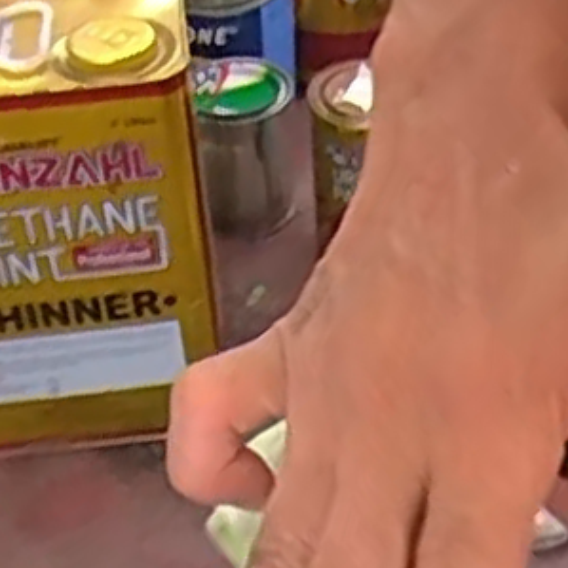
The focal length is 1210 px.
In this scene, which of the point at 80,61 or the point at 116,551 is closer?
the point at 80,61

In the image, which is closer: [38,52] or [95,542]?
[38,52]

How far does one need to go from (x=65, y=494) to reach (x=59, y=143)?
0.231m

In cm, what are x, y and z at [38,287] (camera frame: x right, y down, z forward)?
(-12.7, 0.2, 63.1)

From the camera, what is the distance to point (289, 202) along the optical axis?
2.858 feet

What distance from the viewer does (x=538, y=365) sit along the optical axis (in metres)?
0.264

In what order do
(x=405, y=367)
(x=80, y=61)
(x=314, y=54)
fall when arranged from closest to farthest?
(x=405, y=367) → (x=80, y=61) → (x=314, y=54)

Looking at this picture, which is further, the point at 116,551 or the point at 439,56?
the point at 116,551

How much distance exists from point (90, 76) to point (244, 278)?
281 millimetres

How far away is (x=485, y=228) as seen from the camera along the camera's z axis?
0.920 feet

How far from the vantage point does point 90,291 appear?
639 mm

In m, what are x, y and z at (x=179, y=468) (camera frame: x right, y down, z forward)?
(-0.025, 0.043, 0.292)

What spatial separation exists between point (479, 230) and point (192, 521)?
1.434 feet

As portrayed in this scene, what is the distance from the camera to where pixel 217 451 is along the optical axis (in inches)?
11.53

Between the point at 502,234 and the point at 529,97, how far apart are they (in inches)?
1.58

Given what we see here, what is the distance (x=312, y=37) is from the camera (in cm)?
92.4

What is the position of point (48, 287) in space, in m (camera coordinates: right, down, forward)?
(-0.122, 0.002, 0.633)

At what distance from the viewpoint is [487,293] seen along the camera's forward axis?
27.2 cm

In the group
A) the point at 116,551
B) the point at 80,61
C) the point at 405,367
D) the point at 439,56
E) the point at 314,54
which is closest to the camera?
the point at 405,367

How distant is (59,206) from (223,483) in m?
0.330

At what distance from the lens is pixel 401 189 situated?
29.7cm

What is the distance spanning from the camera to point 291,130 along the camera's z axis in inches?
33.31

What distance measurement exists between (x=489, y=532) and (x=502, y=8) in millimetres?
132
